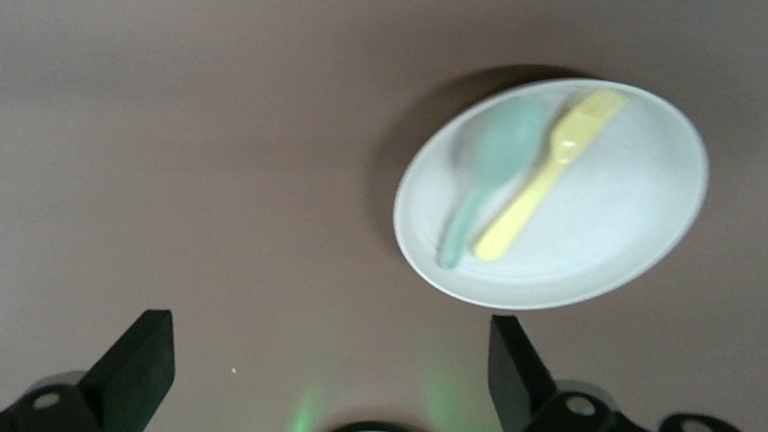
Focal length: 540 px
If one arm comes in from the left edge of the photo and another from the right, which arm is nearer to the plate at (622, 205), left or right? Right.
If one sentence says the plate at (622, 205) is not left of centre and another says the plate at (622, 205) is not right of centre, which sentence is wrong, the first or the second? The second.
